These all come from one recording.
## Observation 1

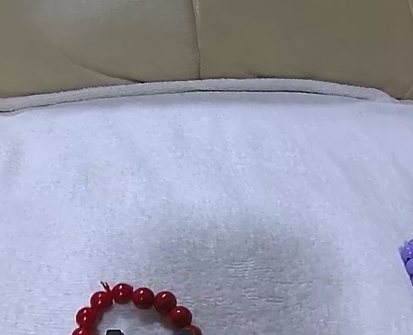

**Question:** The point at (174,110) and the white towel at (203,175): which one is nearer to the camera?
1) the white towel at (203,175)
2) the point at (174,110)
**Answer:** 1

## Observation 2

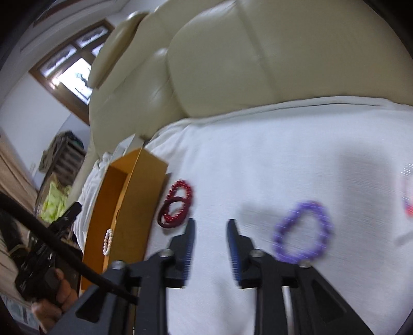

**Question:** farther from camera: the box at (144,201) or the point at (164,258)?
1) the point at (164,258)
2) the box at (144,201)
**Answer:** 2

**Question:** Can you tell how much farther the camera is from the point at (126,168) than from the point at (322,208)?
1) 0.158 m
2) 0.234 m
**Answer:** 2

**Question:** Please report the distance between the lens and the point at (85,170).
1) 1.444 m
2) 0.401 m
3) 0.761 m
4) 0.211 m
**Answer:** 3

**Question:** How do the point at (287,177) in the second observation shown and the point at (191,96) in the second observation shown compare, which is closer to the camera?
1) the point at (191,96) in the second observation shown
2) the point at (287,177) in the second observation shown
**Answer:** 2

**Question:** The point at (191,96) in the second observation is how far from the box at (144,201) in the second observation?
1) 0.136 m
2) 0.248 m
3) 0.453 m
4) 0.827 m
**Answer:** 2

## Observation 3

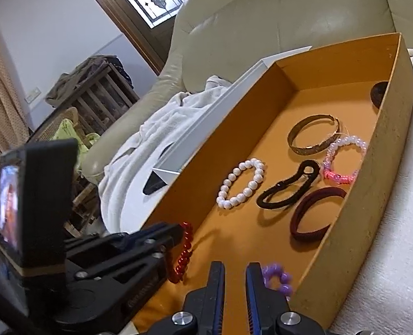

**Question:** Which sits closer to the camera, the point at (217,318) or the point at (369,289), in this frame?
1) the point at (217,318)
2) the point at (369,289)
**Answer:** 1

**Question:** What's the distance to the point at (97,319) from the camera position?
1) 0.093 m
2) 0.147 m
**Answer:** 1

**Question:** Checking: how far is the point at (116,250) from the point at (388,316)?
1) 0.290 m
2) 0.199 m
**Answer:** 2

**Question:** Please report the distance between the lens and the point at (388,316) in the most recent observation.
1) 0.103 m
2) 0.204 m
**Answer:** 1

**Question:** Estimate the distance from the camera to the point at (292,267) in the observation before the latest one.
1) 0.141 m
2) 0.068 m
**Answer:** 2

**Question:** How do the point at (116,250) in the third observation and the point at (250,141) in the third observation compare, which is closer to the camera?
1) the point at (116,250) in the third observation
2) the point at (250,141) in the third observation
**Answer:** 1

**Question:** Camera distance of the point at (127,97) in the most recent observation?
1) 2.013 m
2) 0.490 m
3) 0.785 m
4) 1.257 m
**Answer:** 1

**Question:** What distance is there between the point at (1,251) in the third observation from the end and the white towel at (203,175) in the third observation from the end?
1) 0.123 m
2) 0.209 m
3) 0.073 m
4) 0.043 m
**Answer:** 1

